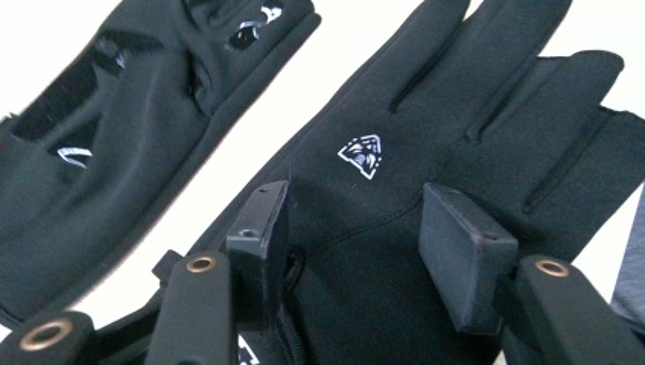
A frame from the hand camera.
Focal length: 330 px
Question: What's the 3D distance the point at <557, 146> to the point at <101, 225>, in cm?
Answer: about 15.9 centimetres

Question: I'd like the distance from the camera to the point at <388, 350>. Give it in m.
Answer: about 0.083 metres

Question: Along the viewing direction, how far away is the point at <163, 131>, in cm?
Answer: about 13.5 centimetres

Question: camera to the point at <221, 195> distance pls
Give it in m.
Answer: about 0.135 metres

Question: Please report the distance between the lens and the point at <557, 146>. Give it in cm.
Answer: about 9.2 centimetres

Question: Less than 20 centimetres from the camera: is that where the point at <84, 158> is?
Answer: yep

